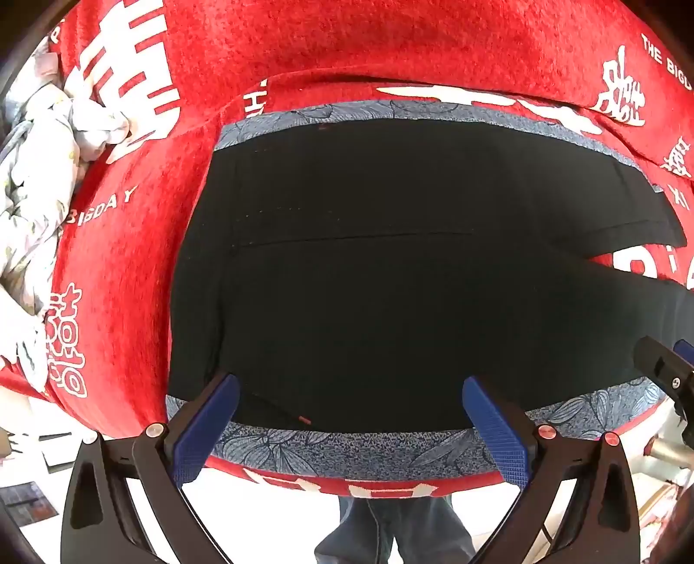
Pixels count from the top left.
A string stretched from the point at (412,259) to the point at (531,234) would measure 10.6 cm.
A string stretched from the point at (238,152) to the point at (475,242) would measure 23.7 cm.
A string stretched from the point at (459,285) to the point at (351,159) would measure 13.2 cm.
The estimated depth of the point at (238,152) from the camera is 23.0 cm.
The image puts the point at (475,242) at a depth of 17.6 cm.
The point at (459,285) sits 17.1 cm from the camera.
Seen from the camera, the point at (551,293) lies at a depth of 16.4 cm.
